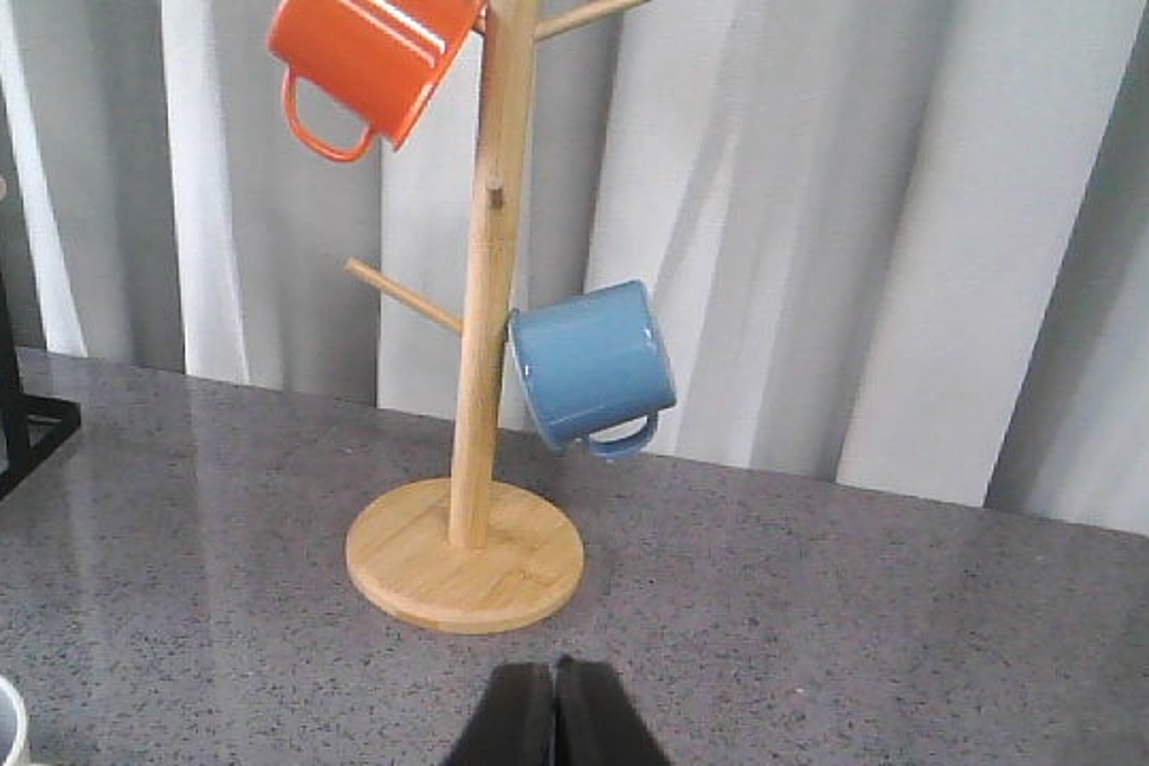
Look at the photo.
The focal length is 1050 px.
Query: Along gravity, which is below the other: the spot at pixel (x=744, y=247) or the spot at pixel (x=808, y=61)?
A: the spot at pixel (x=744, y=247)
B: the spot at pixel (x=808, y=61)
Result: A
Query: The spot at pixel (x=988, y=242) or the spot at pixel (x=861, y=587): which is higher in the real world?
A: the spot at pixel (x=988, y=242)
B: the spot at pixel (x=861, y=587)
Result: A
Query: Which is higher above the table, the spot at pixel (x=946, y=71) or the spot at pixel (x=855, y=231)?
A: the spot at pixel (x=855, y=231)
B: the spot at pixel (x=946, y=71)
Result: B
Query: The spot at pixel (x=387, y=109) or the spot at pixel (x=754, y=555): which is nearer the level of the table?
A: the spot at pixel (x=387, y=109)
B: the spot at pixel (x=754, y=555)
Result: B
